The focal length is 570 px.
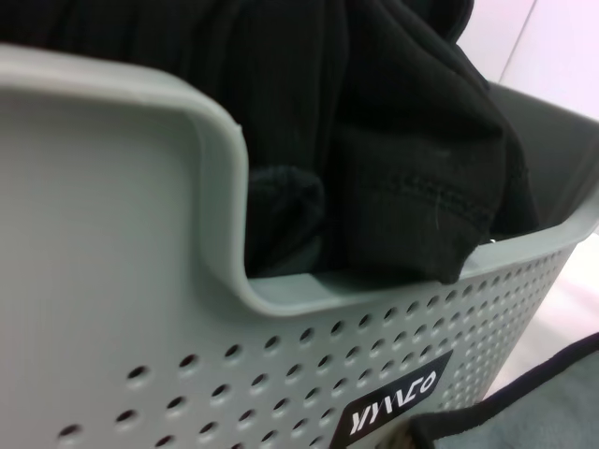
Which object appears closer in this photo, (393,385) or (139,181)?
(139,181)

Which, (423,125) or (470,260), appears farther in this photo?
(470,260)

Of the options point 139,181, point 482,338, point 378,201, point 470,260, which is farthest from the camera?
point 482,338

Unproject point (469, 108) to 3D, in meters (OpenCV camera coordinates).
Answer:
(0.034, -0.023, 0.111)

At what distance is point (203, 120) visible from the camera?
7.1 centimetres

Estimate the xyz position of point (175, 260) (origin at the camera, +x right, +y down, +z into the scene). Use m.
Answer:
(-0.018, 0.005, 0.087)

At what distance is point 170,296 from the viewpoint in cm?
9.1

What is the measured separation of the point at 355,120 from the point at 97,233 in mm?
53

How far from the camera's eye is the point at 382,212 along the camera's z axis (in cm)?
10.5

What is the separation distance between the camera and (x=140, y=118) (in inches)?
2.73

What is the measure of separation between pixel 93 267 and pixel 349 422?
0.339ft

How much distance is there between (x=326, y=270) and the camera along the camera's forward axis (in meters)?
0.117

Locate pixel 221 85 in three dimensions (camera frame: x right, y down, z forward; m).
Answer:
(-0.011, -0.022, 0.088)

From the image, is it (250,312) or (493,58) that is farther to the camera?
(493,58)

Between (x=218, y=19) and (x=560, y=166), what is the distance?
0.246 m

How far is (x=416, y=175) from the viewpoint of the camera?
4.23 inches

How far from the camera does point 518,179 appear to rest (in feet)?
0.413

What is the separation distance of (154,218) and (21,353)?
25 millimetres

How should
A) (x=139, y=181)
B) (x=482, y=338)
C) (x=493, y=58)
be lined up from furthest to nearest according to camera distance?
1. (x=493, y=58)
2. (x=482, y=338)
3. (x=139, y=181)

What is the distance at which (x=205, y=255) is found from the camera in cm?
8.9

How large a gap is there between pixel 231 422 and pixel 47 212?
0.069m

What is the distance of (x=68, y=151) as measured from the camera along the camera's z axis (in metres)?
0.067

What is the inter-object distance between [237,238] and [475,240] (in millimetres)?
55
